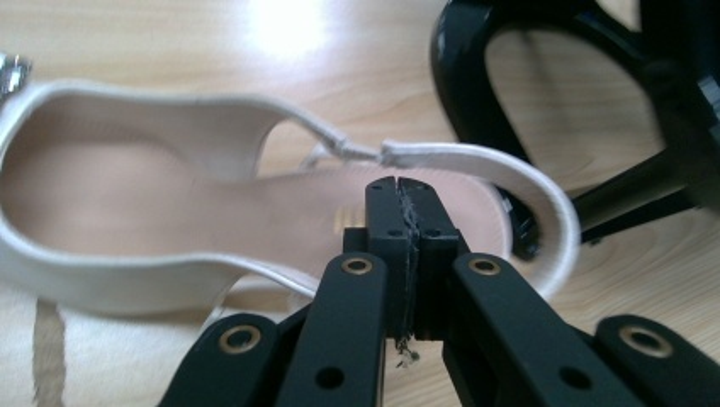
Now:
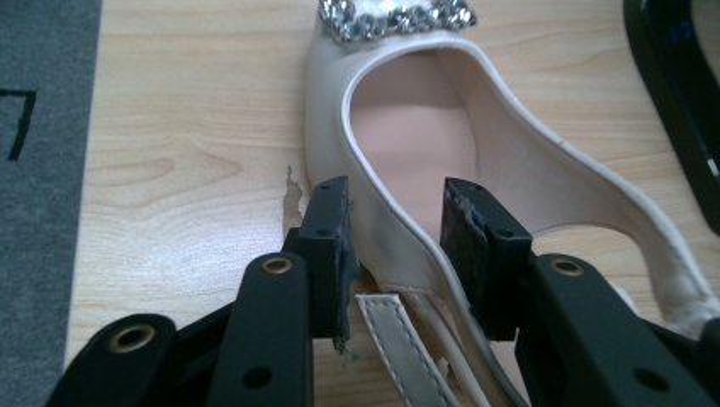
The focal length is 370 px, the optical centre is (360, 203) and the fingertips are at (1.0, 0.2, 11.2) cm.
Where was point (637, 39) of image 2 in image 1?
[438, 78]
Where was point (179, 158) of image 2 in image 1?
out of view
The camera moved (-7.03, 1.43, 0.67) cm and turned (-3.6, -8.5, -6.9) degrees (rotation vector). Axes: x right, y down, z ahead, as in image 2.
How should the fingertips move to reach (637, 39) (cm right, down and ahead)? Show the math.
In image 1: (438, 78)
Lens distortion: small
With the camera's turn undone = (438, 78) rotated by (3.6, 8.5, 6.9) degrees = (517, 59)
Disparity in x = 517 - 637 = -120 px
Pixels from centre = 517 - 360 = 157 px
Depth = (focal length · move right - pixels from centre · move ahead) / disparity = (370 · (-7.03) - 157 · 0.67) / (-120) = (-2601.1 - 105.19) / (-120) = -2706.29 / (-120) = 22.6 cm
Right of the camera ≈ 17.2 cm
Down from the camera ≈ -10.1 cm
Offset = (right, down, depth) - fingertips = (17.2, -10.1, 22.6) - (1.0, 0.2, 11.2) = (16.2, -10.3, 11.4) cm
Between the fingers? no
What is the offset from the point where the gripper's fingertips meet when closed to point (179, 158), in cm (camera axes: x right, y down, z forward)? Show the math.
In image 1: out of view, so can't triangulate
Depth ≈ 14.3 cm
Right of the camera = (x - centre x) · depth / focal length = (179 - 360) · 14.3 / 370 = -7.0 cm
Down from the camera = (y - centre y) · depth / focal length = (158 - 203) · 14.3 / 370 = -1.7 cm
Offset = (right, down, depth) - fingertips = (-7.0, -1.7, 14.3) - (1.0, 0.2, 11.2) = (-8.0, -1.9, 3.1) cm
Between the fingers? no
